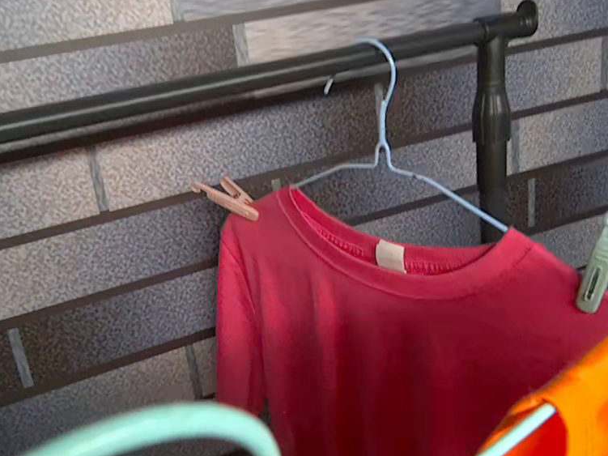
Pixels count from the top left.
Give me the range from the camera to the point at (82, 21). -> ~52.5cm.
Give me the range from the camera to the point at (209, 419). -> ~8.2cm.
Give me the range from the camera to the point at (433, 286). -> ~47.6cm.
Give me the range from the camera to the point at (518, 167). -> ~81.1cm.
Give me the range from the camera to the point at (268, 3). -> ~60.5cm.
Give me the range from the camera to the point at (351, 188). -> ~71.3cm.
